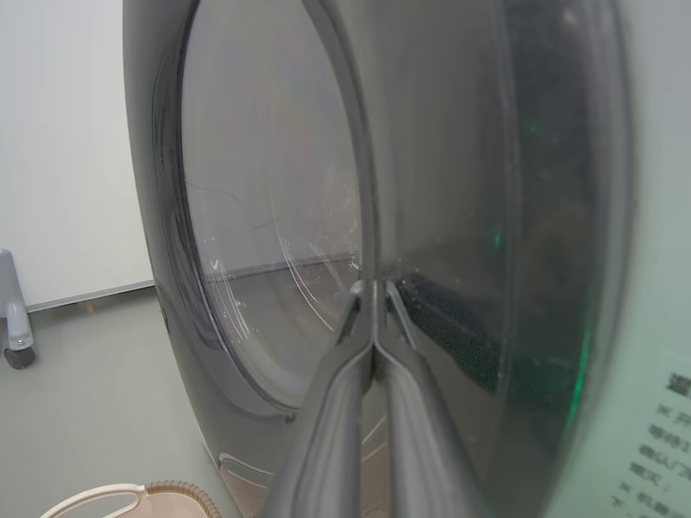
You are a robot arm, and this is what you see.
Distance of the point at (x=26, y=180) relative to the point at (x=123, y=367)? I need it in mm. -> Around 559 mm, point to point.
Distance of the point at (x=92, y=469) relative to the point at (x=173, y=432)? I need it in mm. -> Around 132 mm, point to point.
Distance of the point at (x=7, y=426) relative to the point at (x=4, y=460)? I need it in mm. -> Around 111 mm, point to point.
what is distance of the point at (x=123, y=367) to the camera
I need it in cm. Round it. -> The depth is 88 cm.
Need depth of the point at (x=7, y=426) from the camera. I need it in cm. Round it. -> Approximately 69 cm.
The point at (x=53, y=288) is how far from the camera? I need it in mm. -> It's about 1066 mm away.
